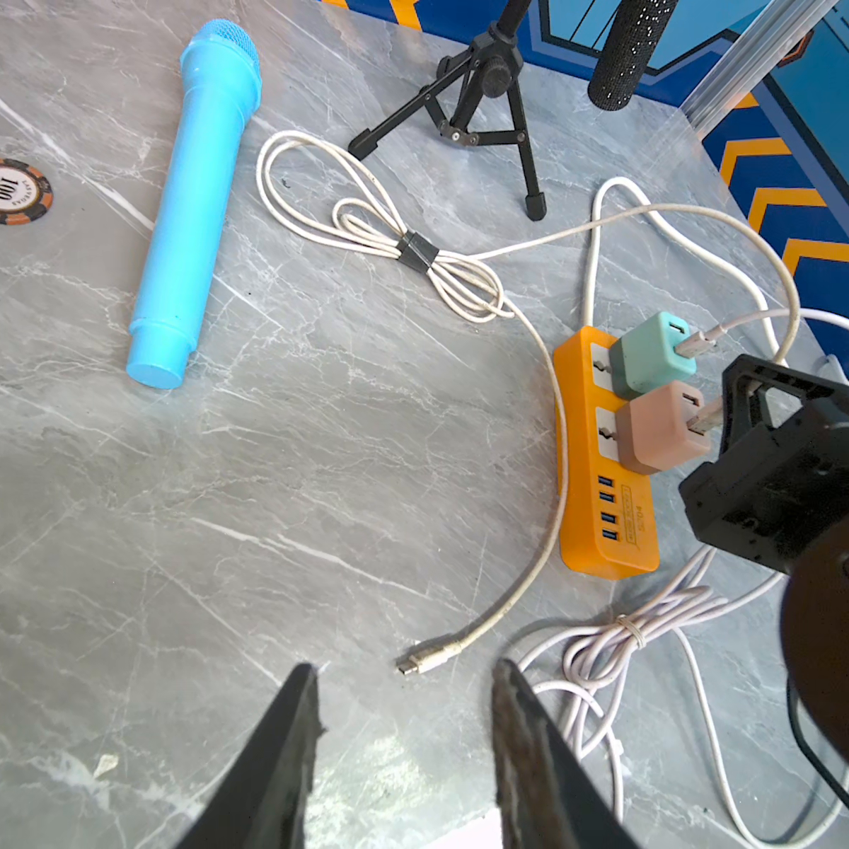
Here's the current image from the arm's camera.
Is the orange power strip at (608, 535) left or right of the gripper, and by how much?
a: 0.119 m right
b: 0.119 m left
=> a
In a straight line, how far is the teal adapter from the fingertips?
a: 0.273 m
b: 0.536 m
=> a
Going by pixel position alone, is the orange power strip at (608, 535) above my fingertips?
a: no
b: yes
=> b
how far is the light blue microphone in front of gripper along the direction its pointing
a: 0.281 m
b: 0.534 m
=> a
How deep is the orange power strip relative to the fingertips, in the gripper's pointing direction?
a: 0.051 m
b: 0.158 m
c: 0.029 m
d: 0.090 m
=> b
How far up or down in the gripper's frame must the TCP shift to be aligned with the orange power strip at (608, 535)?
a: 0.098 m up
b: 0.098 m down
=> b
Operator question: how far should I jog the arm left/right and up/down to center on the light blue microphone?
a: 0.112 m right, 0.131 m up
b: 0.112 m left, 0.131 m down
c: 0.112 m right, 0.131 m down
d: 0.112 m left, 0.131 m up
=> d
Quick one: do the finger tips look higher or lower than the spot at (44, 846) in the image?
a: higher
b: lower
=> a
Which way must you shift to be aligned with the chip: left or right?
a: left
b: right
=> a
